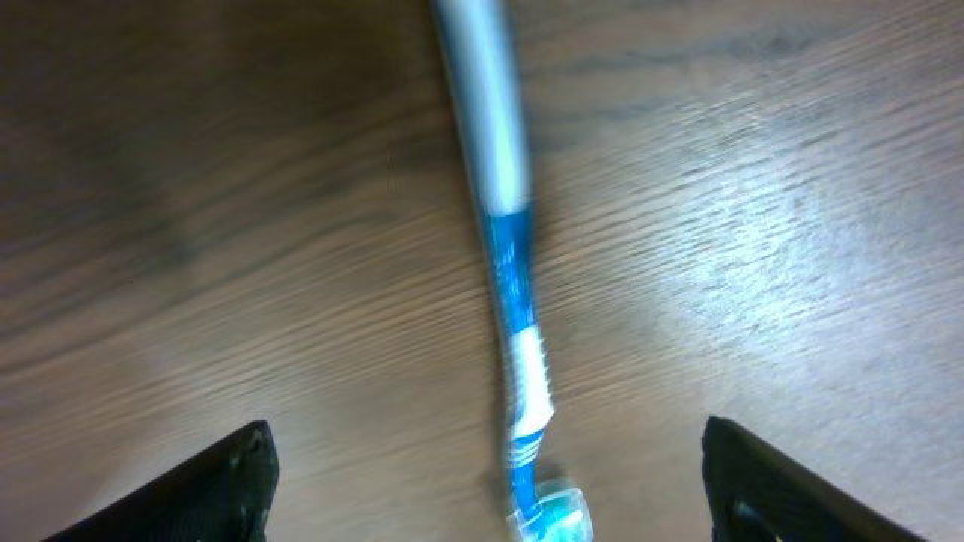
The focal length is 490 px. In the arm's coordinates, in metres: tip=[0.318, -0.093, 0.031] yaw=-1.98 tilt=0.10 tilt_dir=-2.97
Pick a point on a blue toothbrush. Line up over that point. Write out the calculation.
Blue toothbrush: at (550, 512)
Where the gripper would land: (469, 323)
Gap right in the image ≈ 0.026 m
Gap up in the image ≈ -0.074 m
Image right, in the arm's axes = (cos(yaw), sin(yaw)) = (cos(-1.98), sin(-1.98)) = (-0.398, -0.917)
Image up, in the arm's axes = (-sin(yaw), cos(yaw)) = (0.917, -0.398)
Move = gap right × image right + gap up × image up = 0.026 × (-0.398, -0.917) + (-0.074) × (0.917, -0.398) = (-0.078, 0.006) m
Goal = tip + move = (0.318, -0.093) + (-0.078, 0.006) = (0.240, -0.087) m
Length of the move = √((-0.078)² + 0.006²) = 0.078 m
Lined up already (within 0.02 m)? 0.078 ≥ 0.02, so no
